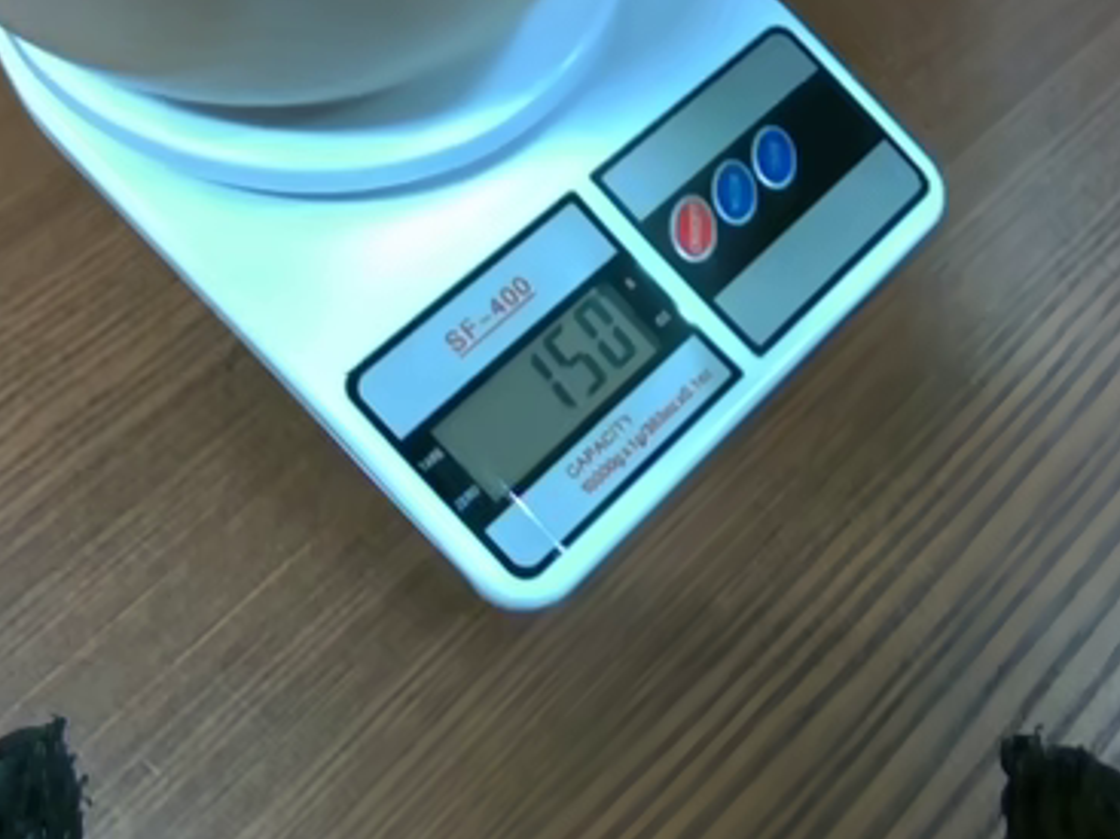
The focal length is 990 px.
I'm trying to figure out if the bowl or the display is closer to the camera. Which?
The bowl, it seems.
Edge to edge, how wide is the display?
Just about 2.0 cm.
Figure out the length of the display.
That's around 5.0 cm.
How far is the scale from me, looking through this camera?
Somewhere near 21.4 cm.
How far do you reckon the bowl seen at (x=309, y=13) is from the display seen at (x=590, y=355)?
About 9.0 cm, straight-line.
